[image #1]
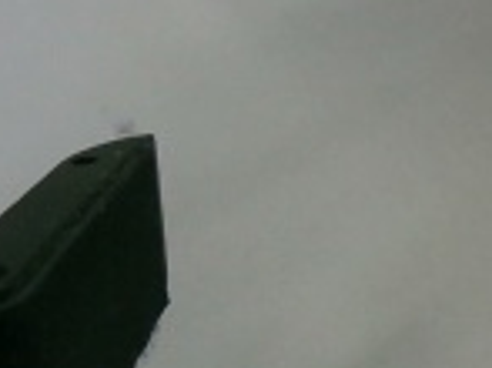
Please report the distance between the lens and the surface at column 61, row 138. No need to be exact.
0.20m

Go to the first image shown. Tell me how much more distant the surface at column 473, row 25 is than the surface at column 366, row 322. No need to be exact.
0.07m

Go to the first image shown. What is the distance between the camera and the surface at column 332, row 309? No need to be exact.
0.17m

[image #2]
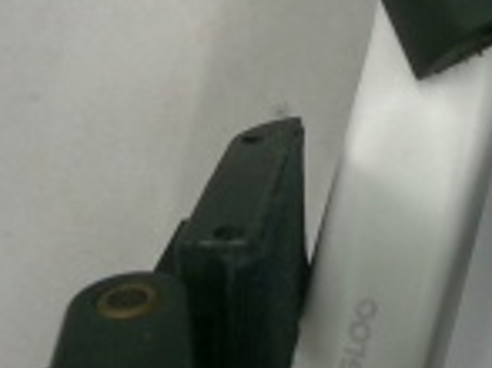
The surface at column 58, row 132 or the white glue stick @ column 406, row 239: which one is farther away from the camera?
the surface at column 58, row 132

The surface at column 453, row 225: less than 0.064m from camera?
nope

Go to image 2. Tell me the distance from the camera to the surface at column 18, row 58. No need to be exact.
0.16m

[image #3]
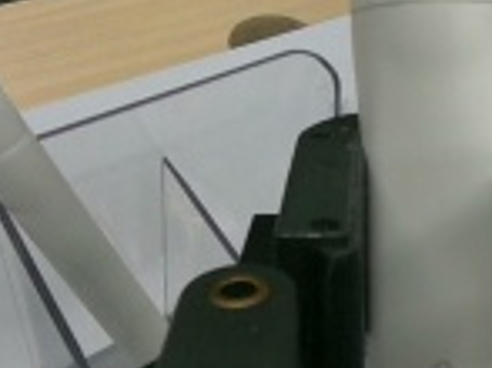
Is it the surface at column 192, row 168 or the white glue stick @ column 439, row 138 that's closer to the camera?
the white glue stick @ column 439, row 138

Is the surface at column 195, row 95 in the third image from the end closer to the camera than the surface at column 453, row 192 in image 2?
nope

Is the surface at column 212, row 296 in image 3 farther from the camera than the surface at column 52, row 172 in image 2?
nope

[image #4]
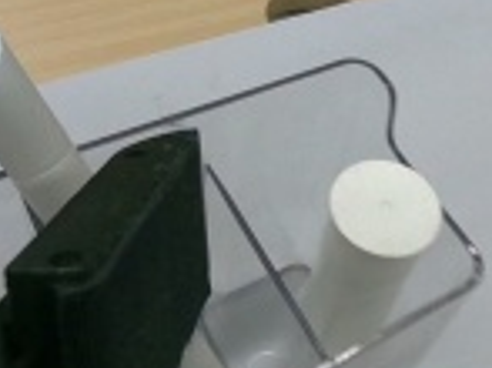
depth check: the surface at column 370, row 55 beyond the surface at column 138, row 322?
yep

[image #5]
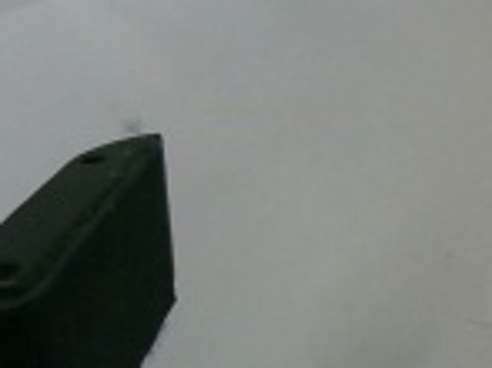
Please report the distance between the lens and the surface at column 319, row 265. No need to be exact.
0.19m

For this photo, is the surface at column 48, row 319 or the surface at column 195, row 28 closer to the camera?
the surface at column 48, row 319

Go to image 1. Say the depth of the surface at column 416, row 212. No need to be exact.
0.19m

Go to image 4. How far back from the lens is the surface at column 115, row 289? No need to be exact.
0.07m

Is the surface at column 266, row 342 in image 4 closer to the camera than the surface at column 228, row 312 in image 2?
nope

